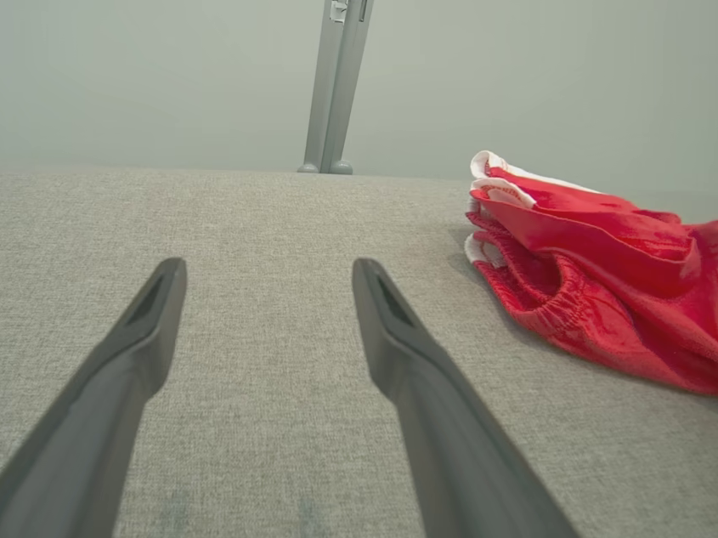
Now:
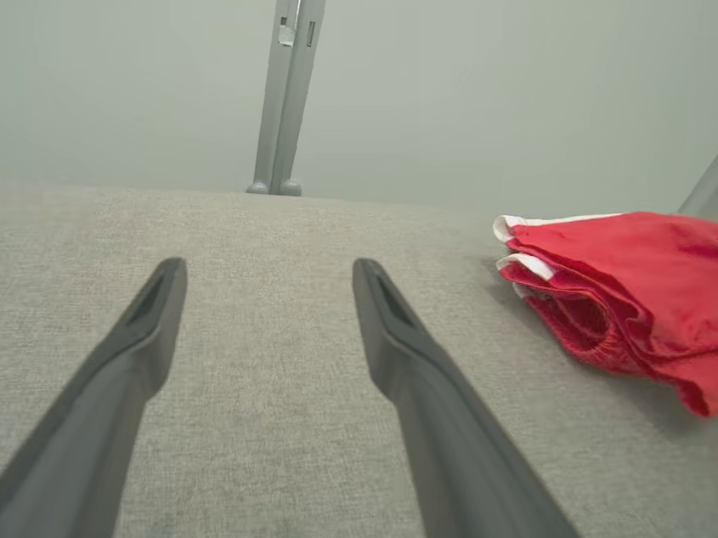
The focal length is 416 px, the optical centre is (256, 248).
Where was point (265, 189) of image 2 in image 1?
[315, 169]
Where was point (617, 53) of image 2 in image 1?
[697, 15]
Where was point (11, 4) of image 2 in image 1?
out of view
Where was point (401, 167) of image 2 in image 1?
[457, 143]
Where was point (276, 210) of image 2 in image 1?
[335, 186]
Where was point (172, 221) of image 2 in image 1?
[234, 198]
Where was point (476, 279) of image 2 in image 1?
hidden
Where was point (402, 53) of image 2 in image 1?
[460, 23]
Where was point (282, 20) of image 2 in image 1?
out of view
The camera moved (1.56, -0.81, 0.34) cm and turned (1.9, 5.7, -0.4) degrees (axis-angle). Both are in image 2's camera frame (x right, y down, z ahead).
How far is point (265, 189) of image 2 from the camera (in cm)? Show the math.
In image 1: (315, 169)
Lens distortion: small
Without the rotation = (315, 169) rotated by (-1.9, -5.7, 0.4) degrees = (274, 184)
Disparity in x = 274 - 265 = 9 px, too small to triangulate
Depth ~ 74.7 cm
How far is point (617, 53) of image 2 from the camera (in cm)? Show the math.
In image 1: (697, 15)
Lens distortion: too large to triangulate
Depth ~ 70.8 cm
